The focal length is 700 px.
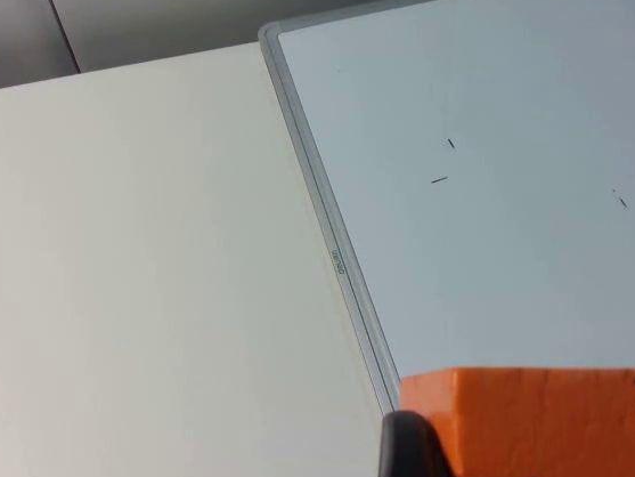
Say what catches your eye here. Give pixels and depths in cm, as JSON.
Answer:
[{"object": "orange cube", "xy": [563, 442], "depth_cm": 10.1}]

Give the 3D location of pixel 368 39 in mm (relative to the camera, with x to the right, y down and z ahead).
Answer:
(48, -188, 669)

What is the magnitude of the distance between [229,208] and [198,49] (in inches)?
10.17

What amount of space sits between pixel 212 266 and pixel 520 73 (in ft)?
1.067

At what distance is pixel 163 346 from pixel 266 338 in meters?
0.071

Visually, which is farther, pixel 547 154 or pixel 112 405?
pixel 547 154

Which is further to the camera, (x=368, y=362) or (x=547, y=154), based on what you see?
(x=547, y=154)

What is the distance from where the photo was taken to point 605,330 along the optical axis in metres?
0.466

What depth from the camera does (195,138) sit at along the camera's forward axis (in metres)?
0.605

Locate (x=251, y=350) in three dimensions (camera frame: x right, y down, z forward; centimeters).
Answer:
(-4.5, 7.7, 47.4)

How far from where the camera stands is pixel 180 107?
24.77 inches

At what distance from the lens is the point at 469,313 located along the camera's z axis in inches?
18.87

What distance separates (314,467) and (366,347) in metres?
0.088

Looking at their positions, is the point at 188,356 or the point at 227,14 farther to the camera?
the point at 227,14

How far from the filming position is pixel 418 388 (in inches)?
4.94

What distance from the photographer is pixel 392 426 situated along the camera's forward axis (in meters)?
0.108

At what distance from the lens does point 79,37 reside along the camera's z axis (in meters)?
0.703

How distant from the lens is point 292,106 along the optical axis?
0.619m
